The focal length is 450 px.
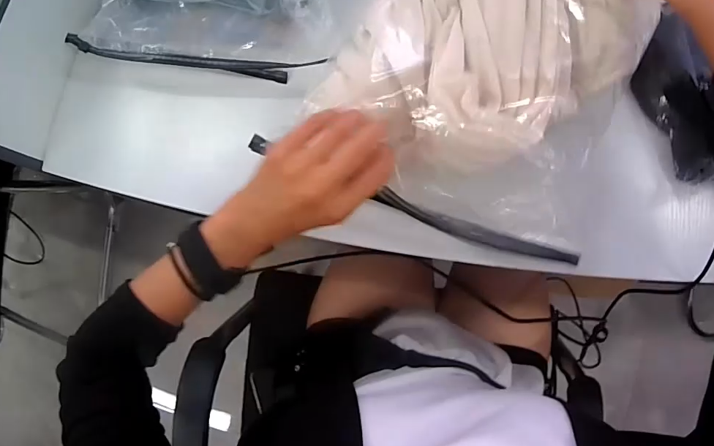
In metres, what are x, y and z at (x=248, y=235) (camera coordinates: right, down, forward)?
(-0.075, 0.010, 0.307)

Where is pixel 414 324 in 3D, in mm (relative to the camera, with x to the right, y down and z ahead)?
(62, 115, 493)

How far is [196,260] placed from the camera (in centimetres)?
31.9

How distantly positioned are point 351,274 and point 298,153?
33.9 centimetres

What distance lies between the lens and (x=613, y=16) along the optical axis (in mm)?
288

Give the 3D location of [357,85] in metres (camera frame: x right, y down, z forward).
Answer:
(0.000, -0.103, 0.325)

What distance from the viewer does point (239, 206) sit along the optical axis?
12.01 inches

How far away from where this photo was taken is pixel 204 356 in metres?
0.498

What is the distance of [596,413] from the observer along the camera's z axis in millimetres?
451

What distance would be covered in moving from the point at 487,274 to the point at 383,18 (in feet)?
1.314

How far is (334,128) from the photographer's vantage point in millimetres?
289

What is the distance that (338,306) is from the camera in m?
0.583

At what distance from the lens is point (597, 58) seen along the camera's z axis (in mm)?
304

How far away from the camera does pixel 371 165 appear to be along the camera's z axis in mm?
290
